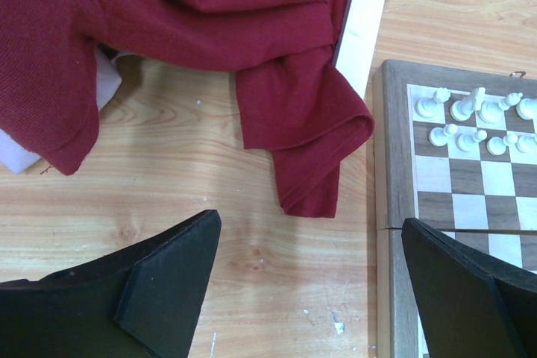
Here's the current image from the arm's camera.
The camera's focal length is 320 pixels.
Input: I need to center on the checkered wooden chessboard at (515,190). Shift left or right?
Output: right
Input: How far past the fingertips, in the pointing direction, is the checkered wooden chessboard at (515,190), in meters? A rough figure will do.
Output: around 0.09 meters
